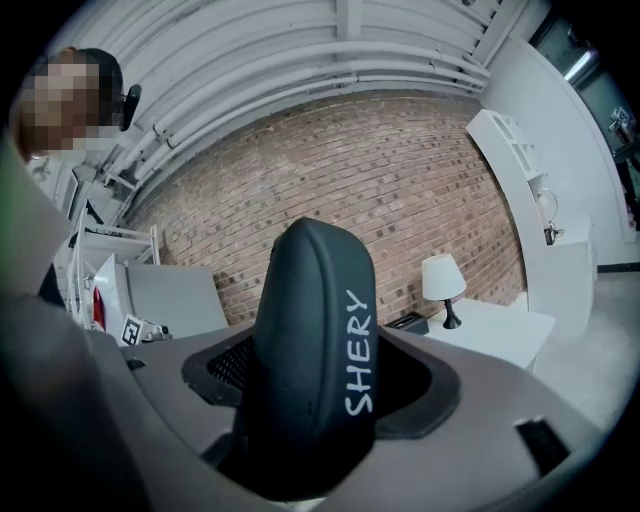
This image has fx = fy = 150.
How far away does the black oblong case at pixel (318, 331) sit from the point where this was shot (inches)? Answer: 2.6
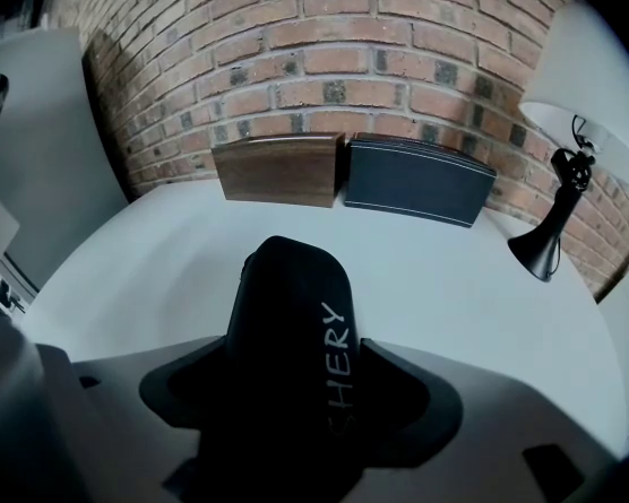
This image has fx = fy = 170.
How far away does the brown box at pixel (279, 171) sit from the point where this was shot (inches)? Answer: 9.2
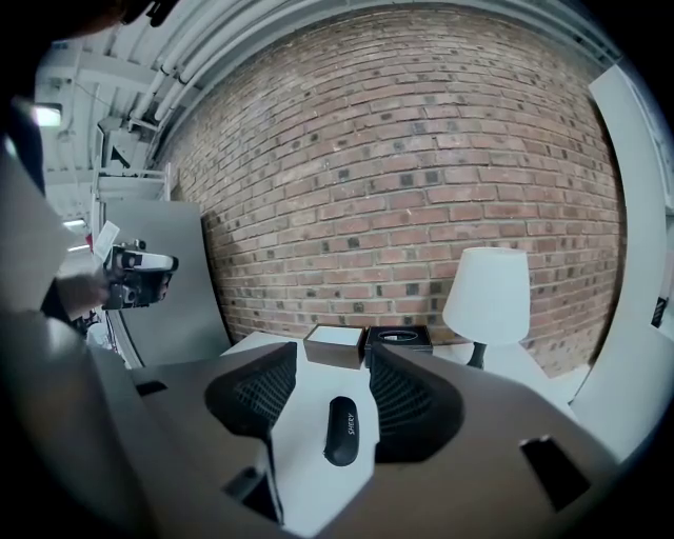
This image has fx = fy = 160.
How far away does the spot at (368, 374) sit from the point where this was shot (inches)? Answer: 17.7
